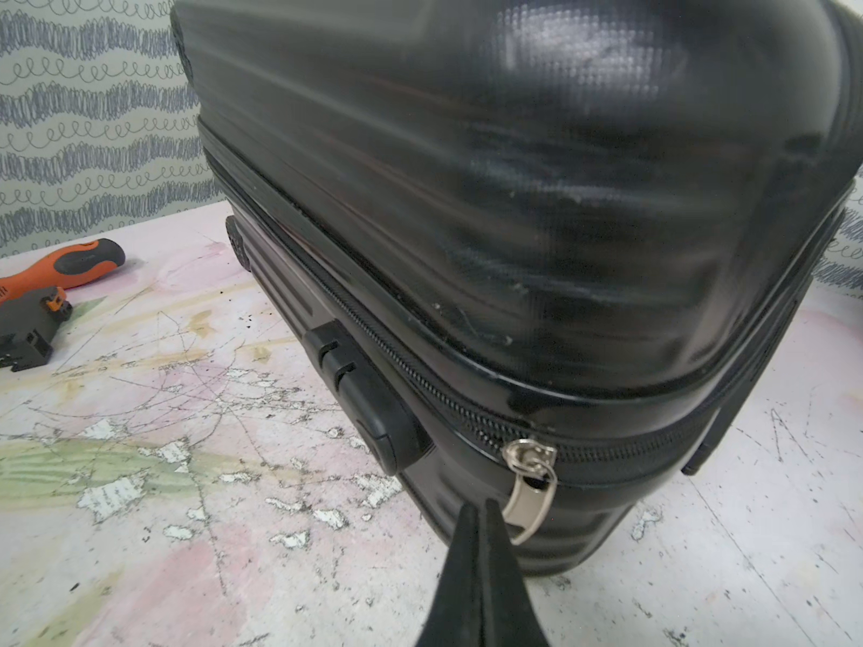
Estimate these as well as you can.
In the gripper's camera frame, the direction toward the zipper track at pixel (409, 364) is up.
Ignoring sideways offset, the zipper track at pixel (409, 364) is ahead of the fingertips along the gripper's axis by 2.9 cm.
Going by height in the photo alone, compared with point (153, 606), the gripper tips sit higher.
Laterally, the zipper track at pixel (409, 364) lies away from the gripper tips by 2.0 cm left.
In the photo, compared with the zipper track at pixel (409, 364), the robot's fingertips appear lower.
